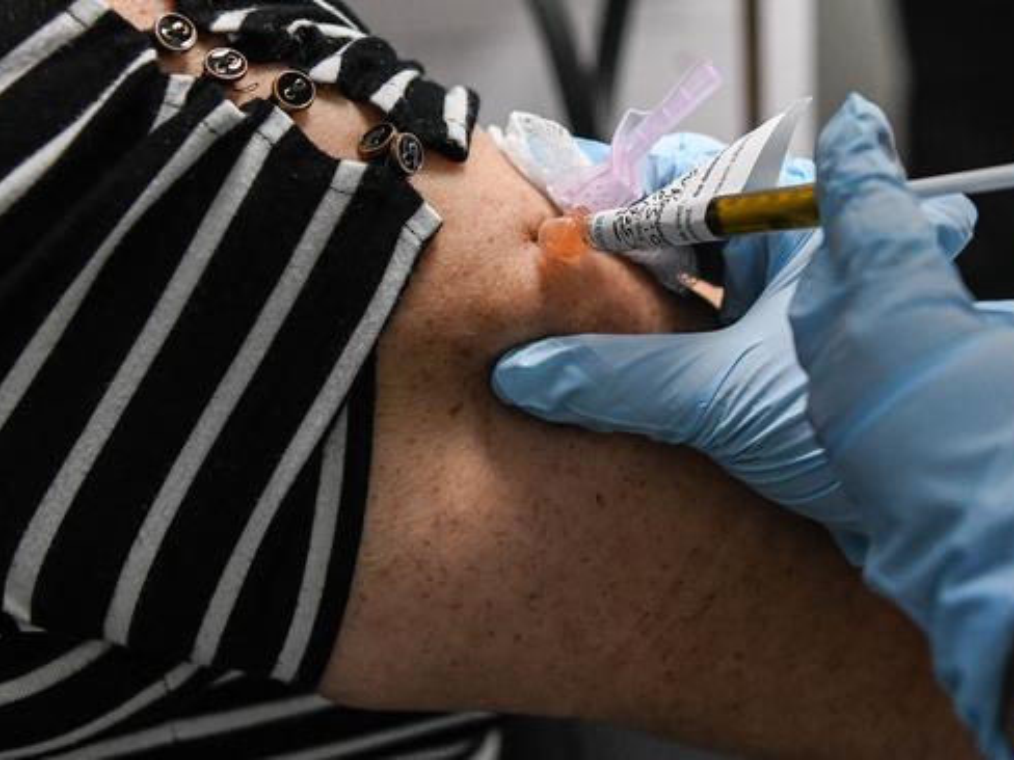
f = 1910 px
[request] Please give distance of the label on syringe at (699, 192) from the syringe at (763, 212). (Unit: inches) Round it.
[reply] 1 inch
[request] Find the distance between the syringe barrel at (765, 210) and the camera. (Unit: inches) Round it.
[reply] 18 inches
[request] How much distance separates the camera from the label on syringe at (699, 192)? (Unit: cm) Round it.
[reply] 48 centimetres
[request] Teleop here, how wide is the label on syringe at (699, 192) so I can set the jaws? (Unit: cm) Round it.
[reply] 2 centimetres
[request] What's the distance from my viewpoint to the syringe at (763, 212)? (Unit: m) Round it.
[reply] 0.46 metres
